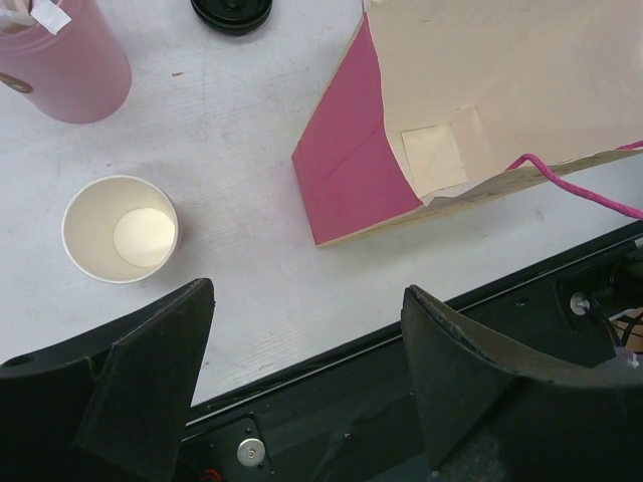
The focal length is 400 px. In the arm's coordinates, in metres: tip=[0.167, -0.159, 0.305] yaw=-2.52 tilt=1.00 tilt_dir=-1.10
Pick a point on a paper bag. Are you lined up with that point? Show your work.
Paper bag: pixel (362, 171)
Going straight down, the gripper lands at: (260, 285)
Offset right in the picture ≈ 0.048 m
Offset up in the picture ≈ 0.072 m
Picture right, in the arm's axes = (cos(yaw), sin(yaw)) = (cos(-2.52), sin(-2.52)) = (-0.813, -0.582)
Picture up, in the arm's axes = (-sin(yaw), cos(yaw)) = (0.582, -0.813)
Move = offset right × picture right + offset up × picture up = 0.048 × (-0.813, -0.582) + 0.072 × (0.582, -0.813) = (0.003, -0.086) m
New position = tip + move = (0.167, -0.159) + (0.003, -0.086) = (0.170, -0.245) m
Distance to move = √(0.003² + (-0.086)²) = 0.086 m
Lined up (within 0.02 m)? 0.086 ≥ 0.02, so no
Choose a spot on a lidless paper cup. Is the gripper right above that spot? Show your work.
Lidless paper cup: pixel (122, 229)
Going straight down, the gripper lands at: (260, 285)
Offset right in the picture ≈ -0.140 m
Offset up in the picture ≈ 0.055 m
Picture right, in the arm's axes = (cos(yaw), sin(yaw)) = (cos(-2.52), sin(-2.52)) = (-0.813, -0.582)
Picture up, in the arm's axes = (-sin(yaw), cos(yaw)) = (0.582, -0.813)
Move = offset right × picture right + offset up × picture up = -0.140 × (-0.813, -0.582) + 0.055 × (0.582, -0.813) = (0.146, 0.037) m
New position = tip + move = (0.167, -0.159) + (0.146, 0.037) = (0.313, -0.122) m
Distance to move = √(0.146² + 0.037²) = 0.151 m
Lined up (within 0.02 m)? 0.151 ≥ 0.02, so no
